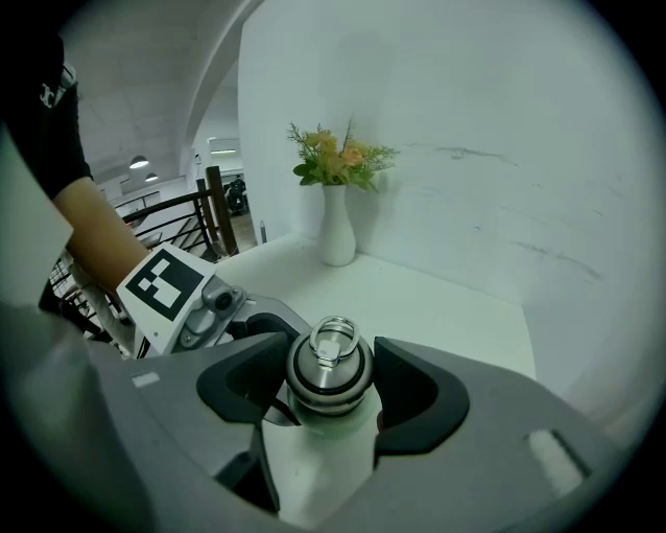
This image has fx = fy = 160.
[INFO] the steel screw lid distance from lens (centimetres): 7
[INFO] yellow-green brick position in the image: can't see any yellow-green brick
